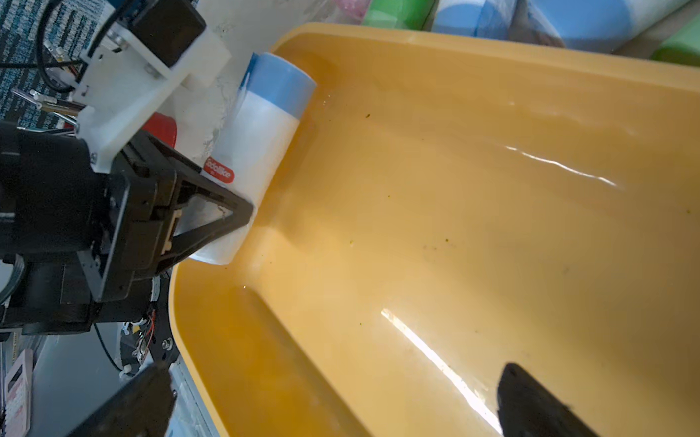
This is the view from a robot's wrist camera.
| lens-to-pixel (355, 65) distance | 24.3 centimetres |
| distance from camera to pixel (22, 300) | 30.6 centimetres |
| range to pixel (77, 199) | 15.5 centimetres |
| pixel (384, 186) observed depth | 25.7 centimetres |
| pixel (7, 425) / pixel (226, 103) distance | 76.7 centimetres |
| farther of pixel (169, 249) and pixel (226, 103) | Pixel (226, 103) |
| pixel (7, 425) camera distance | 65.1 centimetres |
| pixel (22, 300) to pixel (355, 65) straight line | 36.7 centimetres |
